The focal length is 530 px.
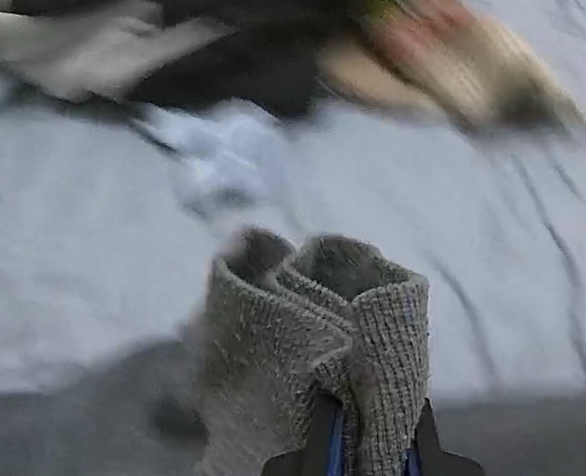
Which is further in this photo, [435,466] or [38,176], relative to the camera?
[38,176]

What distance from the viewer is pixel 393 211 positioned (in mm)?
334

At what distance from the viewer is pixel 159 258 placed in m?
0.32

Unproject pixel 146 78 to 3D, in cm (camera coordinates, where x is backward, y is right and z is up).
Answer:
(-39.0, -11.5, 12.2)

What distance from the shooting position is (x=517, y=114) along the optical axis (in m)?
0.41

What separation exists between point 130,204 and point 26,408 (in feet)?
0.48

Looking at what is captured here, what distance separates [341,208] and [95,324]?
16.6 cm

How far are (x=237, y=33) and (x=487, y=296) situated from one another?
10.16 inches

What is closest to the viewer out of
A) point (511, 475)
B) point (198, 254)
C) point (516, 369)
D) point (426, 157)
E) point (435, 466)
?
point (435, 466)

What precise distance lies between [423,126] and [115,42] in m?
0.25

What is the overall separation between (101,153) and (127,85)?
6.1 centimetres

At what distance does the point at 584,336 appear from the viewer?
10.53 inches

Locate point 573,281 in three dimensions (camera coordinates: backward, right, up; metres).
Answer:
(-0.289, 0.168, -0.025)

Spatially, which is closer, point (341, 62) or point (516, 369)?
point (516, 369)

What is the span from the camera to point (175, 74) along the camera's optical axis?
38.6 centimetres

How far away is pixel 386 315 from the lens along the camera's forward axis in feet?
0.32

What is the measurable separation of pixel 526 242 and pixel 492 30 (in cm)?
19.0

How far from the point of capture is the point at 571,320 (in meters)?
0.27

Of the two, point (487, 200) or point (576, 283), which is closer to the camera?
point (576, 283)

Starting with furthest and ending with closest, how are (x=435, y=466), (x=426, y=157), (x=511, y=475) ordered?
1. (x=426, y=157)
2. (x=511, y=475)
3. (x=435, y=466)

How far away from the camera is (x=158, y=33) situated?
1.260 feet

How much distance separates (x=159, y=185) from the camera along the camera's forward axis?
35.6 centimetres

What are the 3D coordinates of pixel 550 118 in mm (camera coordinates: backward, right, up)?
(-404, 212, 104)
